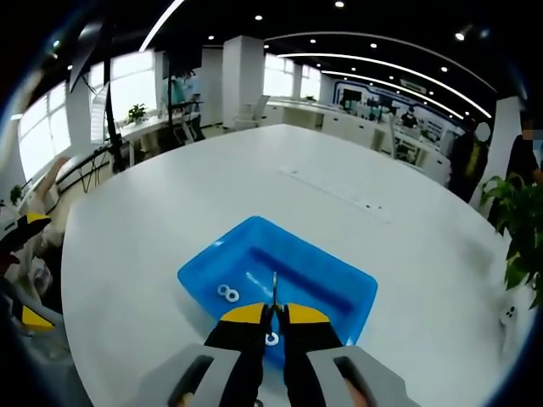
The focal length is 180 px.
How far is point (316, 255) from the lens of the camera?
0.187m

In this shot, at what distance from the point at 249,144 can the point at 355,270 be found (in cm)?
59.0

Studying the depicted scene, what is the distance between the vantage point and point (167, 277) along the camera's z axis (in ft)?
0.653

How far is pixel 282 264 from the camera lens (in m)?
0.223

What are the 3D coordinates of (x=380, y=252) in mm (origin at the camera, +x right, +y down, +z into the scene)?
(175, 58, 254)

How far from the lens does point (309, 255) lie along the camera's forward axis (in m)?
0.194

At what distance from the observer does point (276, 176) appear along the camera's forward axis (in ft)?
1.405

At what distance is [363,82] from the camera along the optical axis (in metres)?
4.035

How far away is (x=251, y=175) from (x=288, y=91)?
5896 millimetres

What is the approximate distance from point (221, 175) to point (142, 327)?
370 mm

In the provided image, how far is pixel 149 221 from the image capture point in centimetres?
27.8

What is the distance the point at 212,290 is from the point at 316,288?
0.124 metres

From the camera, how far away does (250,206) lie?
1.079ft

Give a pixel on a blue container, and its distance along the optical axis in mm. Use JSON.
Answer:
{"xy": [327, 283], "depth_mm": 193}

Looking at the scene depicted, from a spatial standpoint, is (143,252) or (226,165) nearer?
(143,252)

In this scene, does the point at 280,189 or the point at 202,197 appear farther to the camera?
the point at 280,189

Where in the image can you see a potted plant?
(517,245)

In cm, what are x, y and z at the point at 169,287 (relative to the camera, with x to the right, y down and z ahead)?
(-13.3, 9.1, 18.8)

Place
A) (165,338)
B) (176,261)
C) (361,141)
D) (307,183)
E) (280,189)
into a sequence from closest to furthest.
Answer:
(165,338), (176,261), (280,189), (307,183), (361,141)
